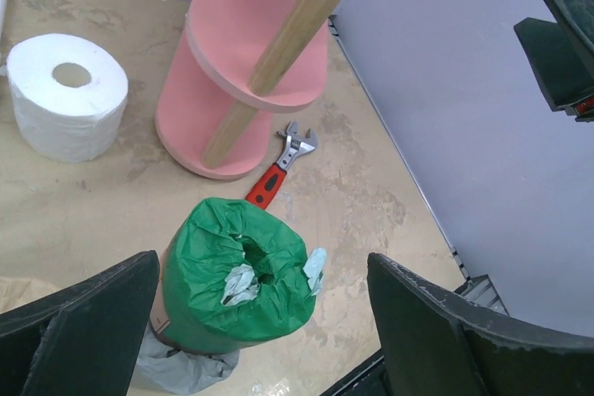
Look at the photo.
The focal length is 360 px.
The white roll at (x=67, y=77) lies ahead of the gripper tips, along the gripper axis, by 28.2 centimeters.
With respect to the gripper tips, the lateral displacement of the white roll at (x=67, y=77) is 22.9 centimeters left.
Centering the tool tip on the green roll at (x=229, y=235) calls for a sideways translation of 2.8 centimeters left.
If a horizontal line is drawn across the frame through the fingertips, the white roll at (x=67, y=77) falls above it.
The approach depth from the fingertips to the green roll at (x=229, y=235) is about 6.8 centimeters.
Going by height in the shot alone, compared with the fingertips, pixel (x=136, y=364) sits lower.
